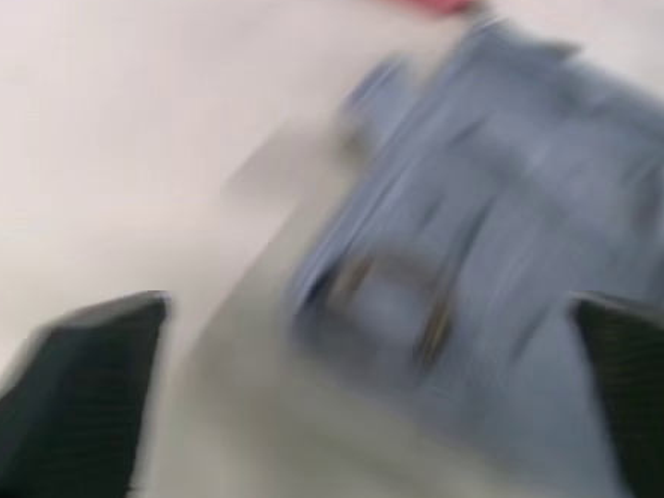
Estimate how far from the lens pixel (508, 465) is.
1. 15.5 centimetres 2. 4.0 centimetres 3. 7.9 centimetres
1.
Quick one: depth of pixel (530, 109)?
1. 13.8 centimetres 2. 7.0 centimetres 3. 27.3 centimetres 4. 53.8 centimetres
3.
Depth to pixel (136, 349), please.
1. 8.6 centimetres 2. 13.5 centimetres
1.
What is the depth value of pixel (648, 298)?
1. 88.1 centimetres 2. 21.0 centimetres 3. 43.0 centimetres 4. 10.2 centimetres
2.
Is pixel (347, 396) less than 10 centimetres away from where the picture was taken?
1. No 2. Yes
1.
